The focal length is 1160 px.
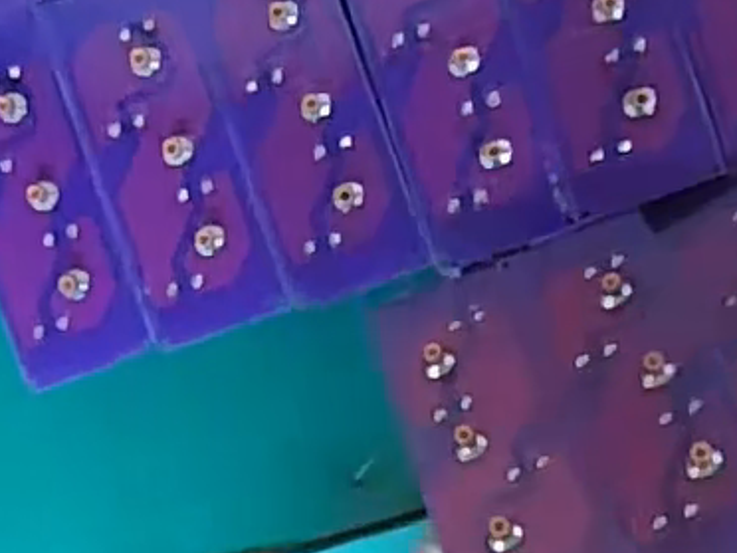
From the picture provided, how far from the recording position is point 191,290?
1.455 ft

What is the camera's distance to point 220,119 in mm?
441

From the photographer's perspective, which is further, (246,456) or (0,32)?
(246,456)

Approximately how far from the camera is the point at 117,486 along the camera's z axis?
1.718 ft

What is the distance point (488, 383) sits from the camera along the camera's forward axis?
40.3 cm

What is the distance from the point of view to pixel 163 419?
527 millimetres

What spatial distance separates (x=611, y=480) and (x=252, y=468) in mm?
196

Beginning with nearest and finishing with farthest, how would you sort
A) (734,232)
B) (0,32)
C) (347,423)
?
(734,232), (0,32), (347,423)

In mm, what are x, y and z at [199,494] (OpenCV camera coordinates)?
(-76, 98, 519)

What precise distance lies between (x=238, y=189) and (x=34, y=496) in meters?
0.186

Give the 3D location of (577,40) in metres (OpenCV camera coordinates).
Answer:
(0.075, -0.085, 0.425)

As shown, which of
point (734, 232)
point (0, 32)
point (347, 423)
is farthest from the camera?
point (347, 423)

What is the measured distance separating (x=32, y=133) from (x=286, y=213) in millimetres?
103

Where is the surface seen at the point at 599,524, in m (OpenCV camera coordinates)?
(0.072, 0.077, 0.360)

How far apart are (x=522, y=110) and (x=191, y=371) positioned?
19.9 centimetres

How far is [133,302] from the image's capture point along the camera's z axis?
445 millimetres

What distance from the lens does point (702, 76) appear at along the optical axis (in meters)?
0.419

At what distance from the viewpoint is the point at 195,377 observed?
527 millimetres

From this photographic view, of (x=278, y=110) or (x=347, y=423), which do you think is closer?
(x=278, y=110)

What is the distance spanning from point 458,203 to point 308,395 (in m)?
0.130

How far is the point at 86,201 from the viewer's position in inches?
17.62

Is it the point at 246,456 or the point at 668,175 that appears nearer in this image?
the point at 668,175

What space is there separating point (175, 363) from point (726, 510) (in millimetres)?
267
